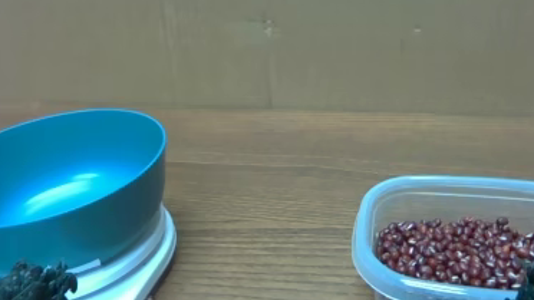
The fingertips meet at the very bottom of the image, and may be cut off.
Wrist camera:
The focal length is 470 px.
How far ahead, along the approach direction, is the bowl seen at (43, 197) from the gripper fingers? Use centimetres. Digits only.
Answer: 26.0
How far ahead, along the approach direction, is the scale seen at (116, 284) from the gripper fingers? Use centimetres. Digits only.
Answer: 17.6
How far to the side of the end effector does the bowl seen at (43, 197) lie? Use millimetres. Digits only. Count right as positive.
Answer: -214
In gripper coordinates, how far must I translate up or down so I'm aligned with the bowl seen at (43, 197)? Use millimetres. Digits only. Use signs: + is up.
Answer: -151
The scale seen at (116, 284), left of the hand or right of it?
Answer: left
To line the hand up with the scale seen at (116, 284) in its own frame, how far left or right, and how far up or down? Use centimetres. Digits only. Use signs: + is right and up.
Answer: [-12.4, -16.7]
